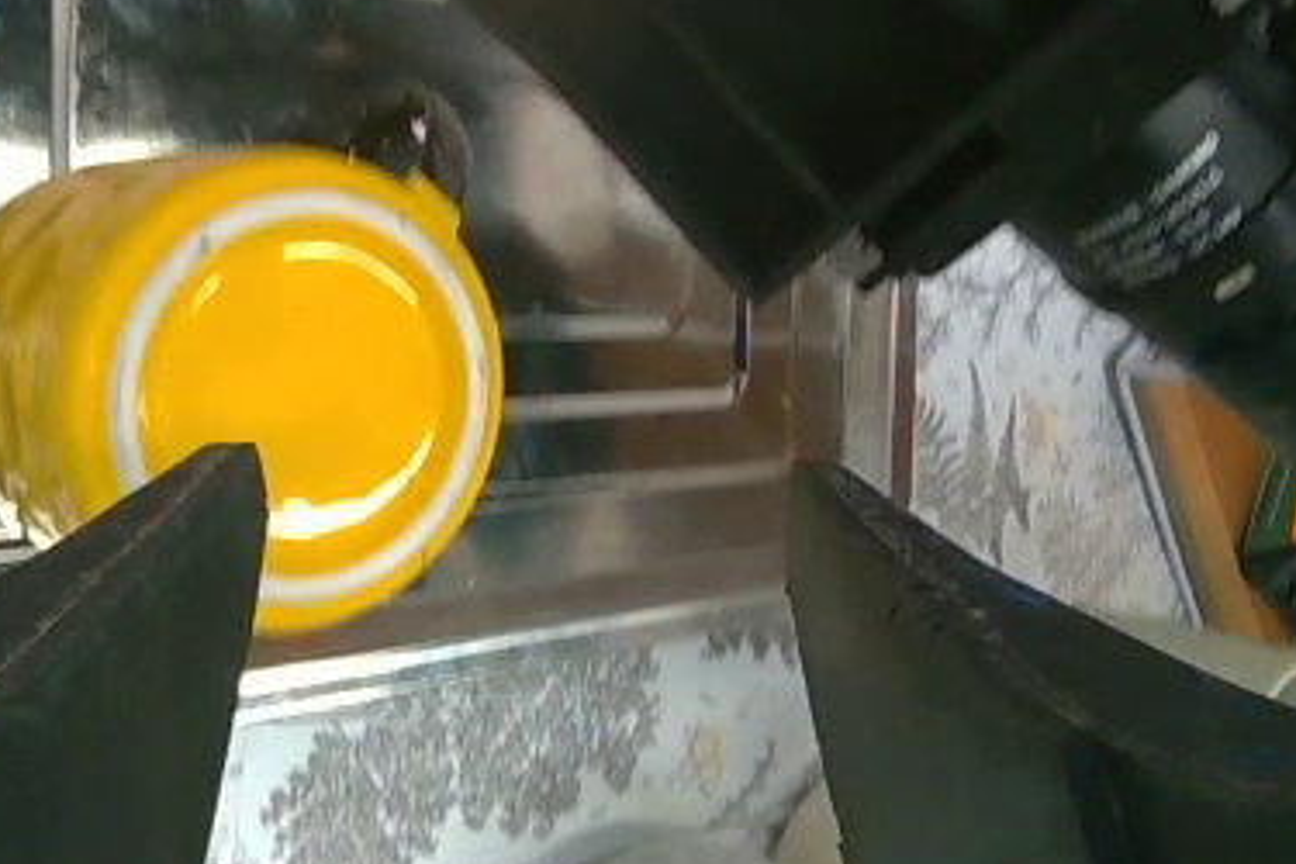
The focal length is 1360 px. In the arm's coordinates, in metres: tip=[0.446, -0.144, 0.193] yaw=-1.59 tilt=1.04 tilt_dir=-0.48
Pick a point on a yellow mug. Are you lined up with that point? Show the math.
Yellow mug: pixel (278, 295)
Going straight down, the gripper lands at: (208, 429)
Offset right in the picture ≈ 0.012 m
Offset up in the picture ≈ 0.022 m
Picture right, in the arm's axes = (cos(yaw), sin(yaw)) = (cos(-1.59), sin(-1.59)) = (-0.019, -1.000)
Picture up, in the arm's axes = (-sin(yaw), cos(yaw)) = (1.000, -0.019)
Move = offset right × picture right + offset up × picture up = 0.012 × (-0.019, -1.000) + 0.022 × (1.000, -0.019) = (0.022, -0.012) m
New position = tip + move = (0.446, -0.144) + (0.022, -0.012) = (0.468, -0.156) m
Distance to move = √(0.022² + (-0.012)²) = 0.025 m
Lined up (within 0.02 m)? 0.025 ≥ 0.02, so no
